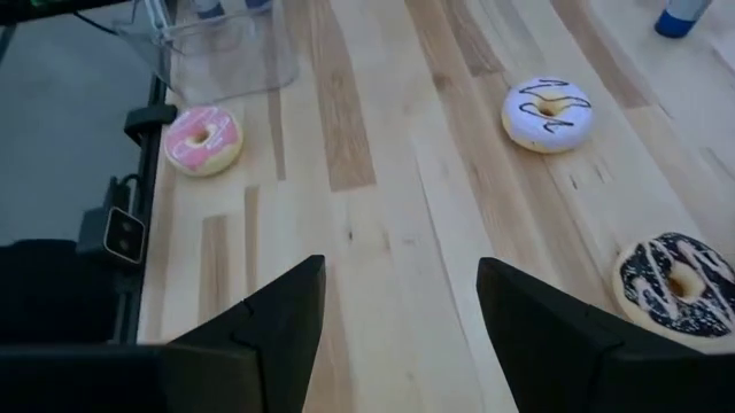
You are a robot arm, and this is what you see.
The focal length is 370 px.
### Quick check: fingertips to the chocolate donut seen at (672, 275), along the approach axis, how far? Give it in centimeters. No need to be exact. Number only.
15

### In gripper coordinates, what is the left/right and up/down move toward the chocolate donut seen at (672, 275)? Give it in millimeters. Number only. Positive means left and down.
[-220, 90]

